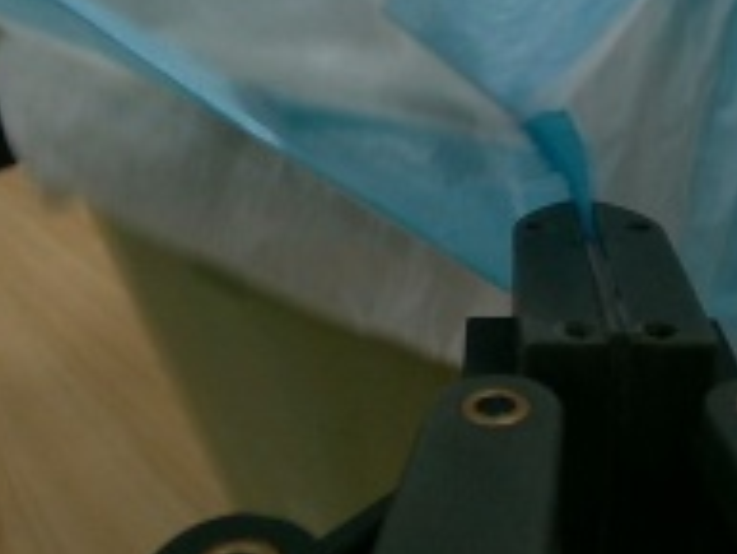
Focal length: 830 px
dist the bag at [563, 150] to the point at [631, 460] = 2.3 inches
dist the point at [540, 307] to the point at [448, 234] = 2.1 inches
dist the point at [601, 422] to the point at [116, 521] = 11.1 inches
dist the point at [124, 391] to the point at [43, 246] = 5.8 inches
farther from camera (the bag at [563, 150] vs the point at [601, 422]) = the bag at [563, 150]
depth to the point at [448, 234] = 5.5 inches
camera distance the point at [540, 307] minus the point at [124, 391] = -11.8 inches
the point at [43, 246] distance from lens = 19.5 inches
